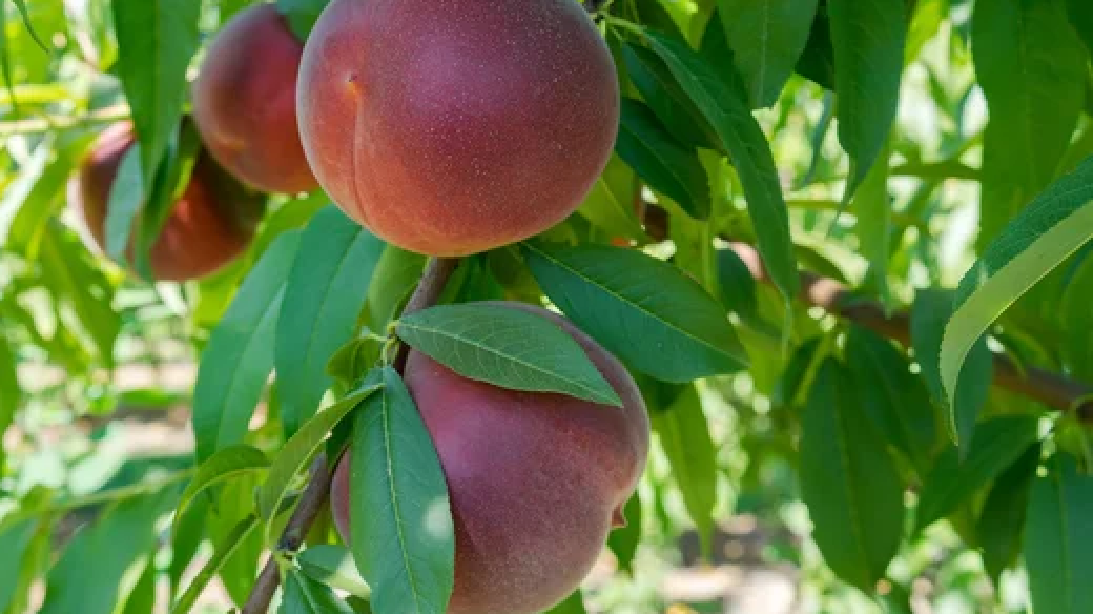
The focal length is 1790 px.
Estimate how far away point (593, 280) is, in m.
0.463
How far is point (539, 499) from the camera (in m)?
0.428
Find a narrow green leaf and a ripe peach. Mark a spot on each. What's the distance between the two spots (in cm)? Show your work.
Narrow green leaf: at (864, 28), depth ≈ 45.5 cm
Ripe peach: at (457, 101), depth ≈ 42.3 cm
Difference in the image plane ≈ 10.6 cm
Depth difference = 45.5 − 42.3 = 3.2 cm
Straight-line distance = √(difference in the image plane² + depth difference²) = √(10.6² + 3.2²) = 11.1 cm
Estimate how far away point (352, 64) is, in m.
0.435
